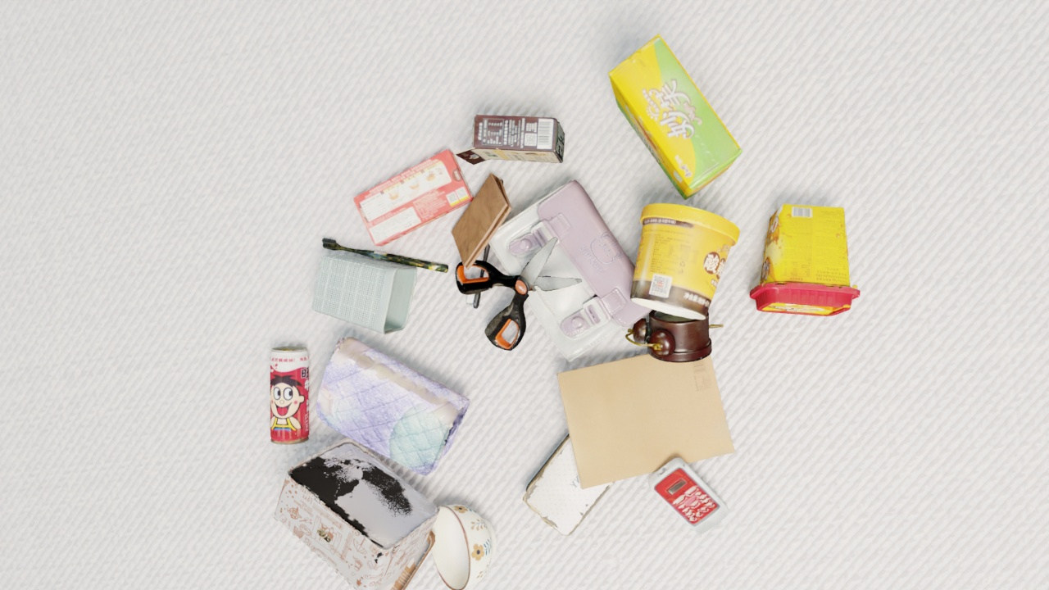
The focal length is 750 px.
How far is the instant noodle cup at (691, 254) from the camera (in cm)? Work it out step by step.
Edges: (694, 207), (667, 314)
Physical span ≈ 13.3 cm
Apparent span = √((694 - 667)² + (314 - 207)²) = 110 px
Distance = focal length × physical span / apparent span = 750 × 13.3 / 110 = 90.7 cm
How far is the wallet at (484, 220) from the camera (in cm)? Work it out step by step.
Edges: (504, 187), (459, 253)
Physical span ≈ 10.4 cm
Apparent span = √((504 - 459)² + (253 - 187)²) = 80 px
Distance = focal length × physical span / apparent span = 750 × 10.4 / 80 = 97.5 cm
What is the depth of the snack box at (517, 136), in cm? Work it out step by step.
Edges: (458, 153), (563, 152)
Physical span ≈ 13.6 cm
Apparent span = √((563 - 458)² + (153 - 152)²) = 105 px
Distance = focal length × physical span / apparent span = 750 × 13.6 / 105 = 97.1 cm
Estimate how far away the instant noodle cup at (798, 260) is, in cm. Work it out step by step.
Edges: (807, 205), (807, 315)
Physical span ≈ 13.6 cm
Apparent span = 315 - 205 = 110 px
Distance = focal length × physical span / apparent span = 750 × 13.6 / 110 = 92.7 cm
